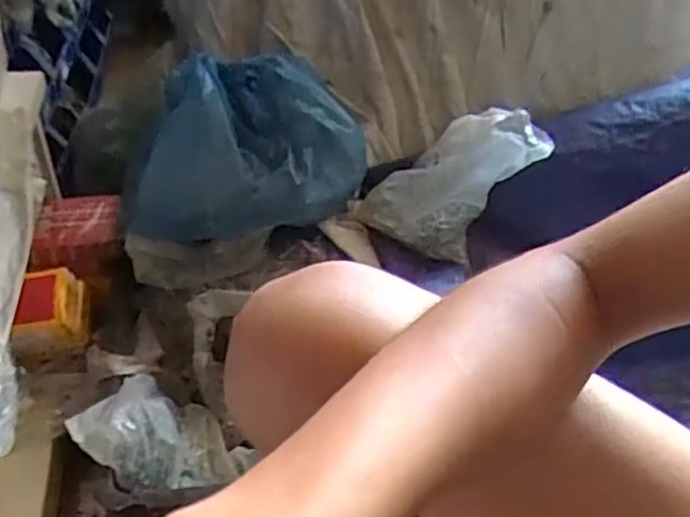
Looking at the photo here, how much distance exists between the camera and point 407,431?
21.8 cm

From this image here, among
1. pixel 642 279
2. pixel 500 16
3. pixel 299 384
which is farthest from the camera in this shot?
pixel 500 16

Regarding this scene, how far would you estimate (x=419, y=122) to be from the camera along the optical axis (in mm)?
973

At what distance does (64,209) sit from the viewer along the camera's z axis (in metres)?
0.820

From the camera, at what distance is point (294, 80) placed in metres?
0.750

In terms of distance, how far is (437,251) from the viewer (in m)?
0.837

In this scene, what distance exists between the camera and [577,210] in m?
0.910

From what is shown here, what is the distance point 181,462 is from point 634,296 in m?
0.484

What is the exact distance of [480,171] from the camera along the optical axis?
2.442 feet

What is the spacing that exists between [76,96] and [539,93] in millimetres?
831

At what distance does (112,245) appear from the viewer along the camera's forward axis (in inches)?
30.87

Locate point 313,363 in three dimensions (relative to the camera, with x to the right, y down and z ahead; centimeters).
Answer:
(-1.6, 5.2, 32.6)

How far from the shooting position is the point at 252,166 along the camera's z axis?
753 millimetres

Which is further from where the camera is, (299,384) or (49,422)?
(49,422)

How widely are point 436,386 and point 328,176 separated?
0.567m

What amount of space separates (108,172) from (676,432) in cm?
87.4

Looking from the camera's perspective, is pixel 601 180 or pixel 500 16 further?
pixel 500 16

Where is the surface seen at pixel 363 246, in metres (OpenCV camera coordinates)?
(0.023, -0.015, 0.826)

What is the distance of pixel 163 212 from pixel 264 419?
1.432 ft

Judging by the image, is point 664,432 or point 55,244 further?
point 55,244

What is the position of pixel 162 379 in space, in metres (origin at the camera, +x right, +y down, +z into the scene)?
(-0.202, 0.134, 0.731)

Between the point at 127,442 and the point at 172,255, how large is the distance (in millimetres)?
226

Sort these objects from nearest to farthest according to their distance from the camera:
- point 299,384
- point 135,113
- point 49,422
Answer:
1. point 299,384
2. point 49,422
3. point 135,113
